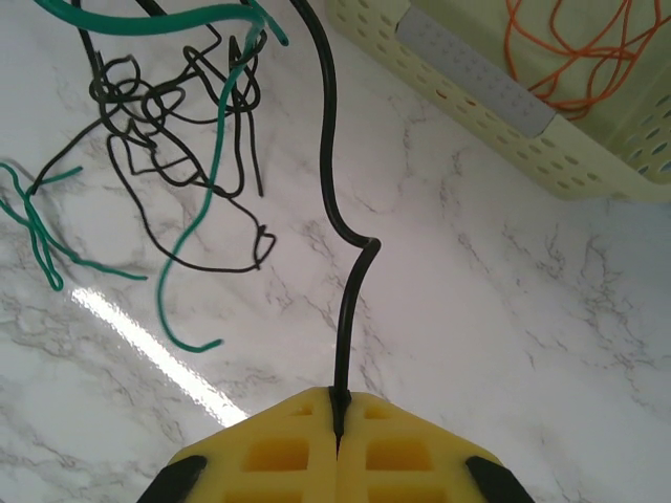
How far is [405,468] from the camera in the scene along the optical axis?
0.073 metres

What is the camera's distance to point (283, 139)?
263mm

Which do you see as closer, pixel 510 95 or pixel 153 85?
pixel 510 95

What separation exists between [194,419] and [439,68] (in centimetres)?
24.6

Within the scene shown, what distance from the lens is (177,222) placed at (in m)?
0.263

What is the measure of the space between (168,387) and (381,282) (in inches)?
5.95

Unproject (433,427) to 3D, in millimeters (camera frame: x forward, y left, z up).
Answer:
(73, -17, -31)

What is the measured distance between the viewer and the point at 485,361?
261 mm

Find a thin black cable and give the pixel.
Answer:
(343, 346)

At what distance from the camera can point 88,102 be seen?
264mm

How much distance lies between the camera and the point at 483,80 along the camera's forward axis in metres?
0.180

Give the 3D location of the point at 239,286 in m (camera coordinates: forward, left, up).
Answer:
(0.263, 0.061, -0.020)

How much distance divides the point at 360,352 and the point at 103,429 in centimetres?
17.2

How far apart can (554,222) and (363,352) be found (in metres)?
0.146

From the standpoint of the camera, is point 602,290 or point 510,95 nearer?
point 510,95

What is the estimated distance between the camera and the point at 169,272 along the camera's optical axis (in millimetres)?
263

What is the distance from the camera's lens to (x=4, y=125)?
0.868 feet
